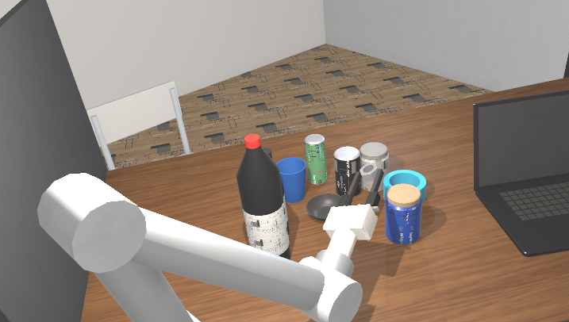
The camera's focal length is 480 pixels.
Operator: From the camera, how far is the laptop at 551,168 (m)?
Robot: 1.203
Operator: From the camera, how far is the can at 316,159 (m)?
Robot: 1.277
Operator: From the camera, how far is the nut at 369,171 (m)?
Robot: 1.073
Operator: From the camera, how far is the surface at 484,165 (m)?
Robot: 1.187
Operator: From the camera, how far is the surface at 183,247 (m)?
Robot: 0.648
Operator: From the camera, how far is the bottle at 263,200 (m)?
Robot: 0.959
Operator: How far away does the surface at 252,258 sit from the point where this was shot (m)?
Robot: 0.720
